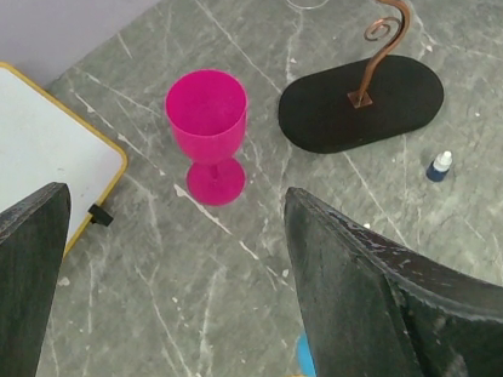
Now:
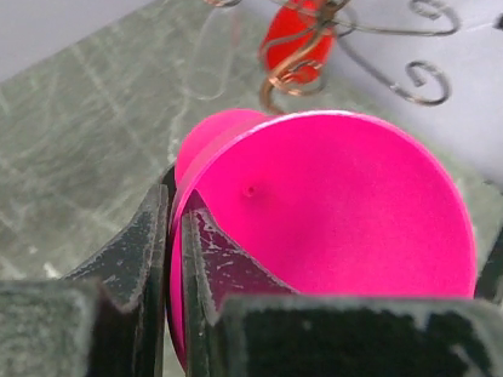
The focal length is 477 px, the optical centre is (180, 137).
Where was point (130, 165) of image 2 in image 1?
[248, 88]
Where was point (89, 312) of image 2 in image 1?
moved
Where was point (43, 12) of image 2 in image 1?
out of view
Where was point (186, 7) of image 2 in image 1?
out of view
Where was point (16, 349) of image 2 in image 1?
out of view
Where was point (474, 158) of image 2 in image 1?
out of view
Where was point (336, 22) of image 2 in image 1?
out of view
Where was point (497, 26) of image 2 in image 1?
out of view
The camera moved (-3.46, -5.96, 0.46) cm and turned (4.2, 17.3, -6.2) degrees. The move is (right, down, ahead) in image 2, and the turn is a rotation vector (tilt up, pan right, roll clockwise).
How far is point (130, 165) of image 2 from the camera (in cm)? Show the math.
Same point in image 1: (248, 88)
Lens distortion: small
Without the rotation = (248, 88) rotated by (-4.2, -17.3, 6.2) degrees = (106, 123)
Shift in y = 123 − 165 = -42 px
Pixels from centre = 123 − 137 = -14 px
Depth = (focal length × move down − pixels from centre × move ahead) / shift = (477 × (-5.96) − (-14) × 0.46) / (-42) = (-2842.92 − (-6.44)) / (-42) = -2836.48 / (-42) = 67.5 cm
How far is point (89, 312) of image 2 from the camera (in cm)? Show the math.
Same point in image 1: it moved, so can't triangulate
Depth ≈ 3.3 cm
